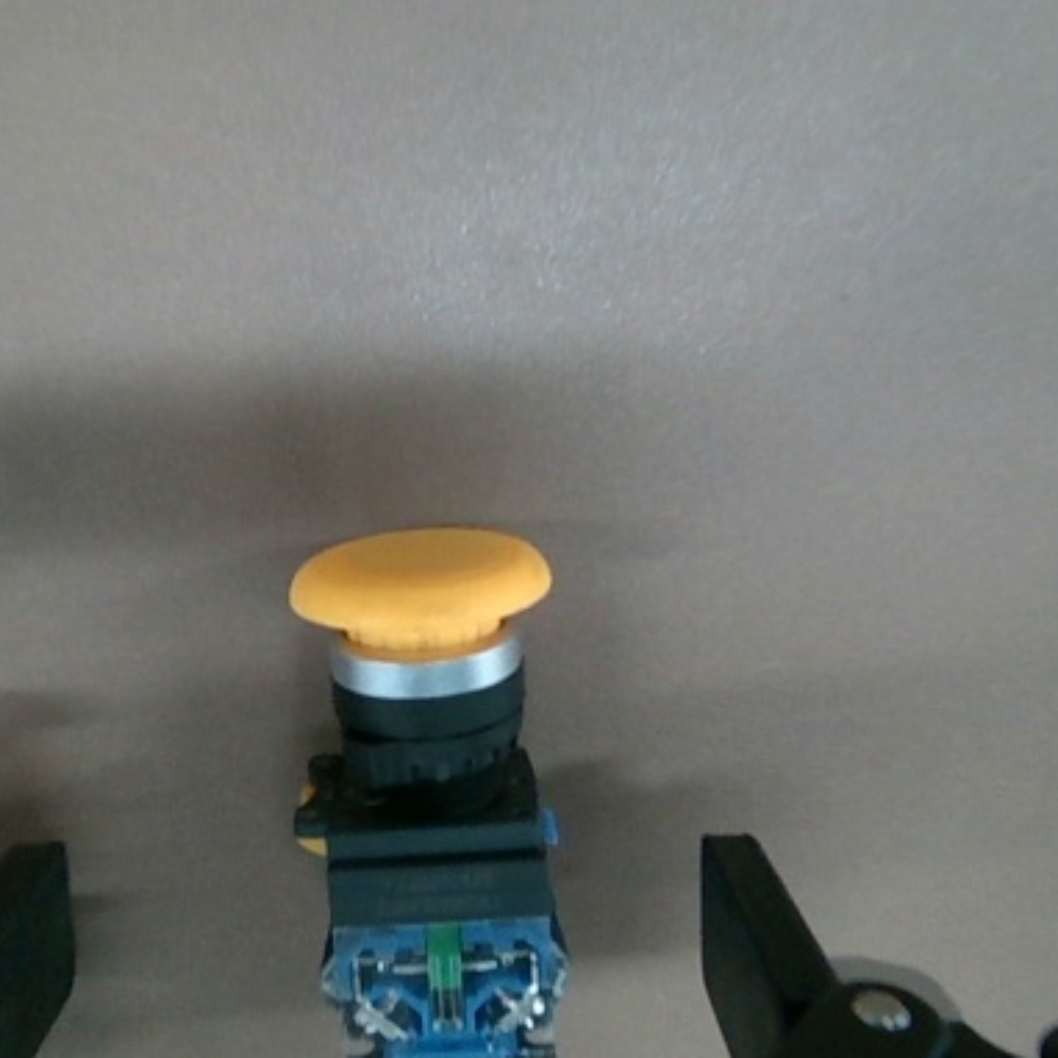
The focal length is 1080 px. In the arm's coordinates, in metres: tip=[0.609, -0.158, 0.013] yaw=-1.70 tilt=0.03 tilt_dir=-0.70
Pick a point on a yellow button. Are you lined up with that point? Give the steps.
Yellow button: pixel (420, 745)
Going straight down, the gripper lands at: (385, 859)
Offset right in the image ≈ 0.006 m
Offset up in the image ≈ 0.018 m
Image right, in the arm's axes = (cos(yaw), sin(yaw)) = (cos(-1.70), sin(-1.70)) = (-0.129, -0.992)
Image up, in the arm's axes = (-sin(yaw), cos(yaw)) = (0.992, -0.129)
Move = offset right × image right + offset up × image up = 0.006 × (-0.129, -0.992) + 0.018 × (0.992, -0.129) = (0.017, -0.008) m
New position = tip + move = (0.609, -0.158) + (0.017, -0.008) = (0.626, -0.166) m
Distance to move = √(0.017² + (-0.008)²) = 0.019 m
Lined up (within 0.02 m)? 0.019 < 0.02, so yes
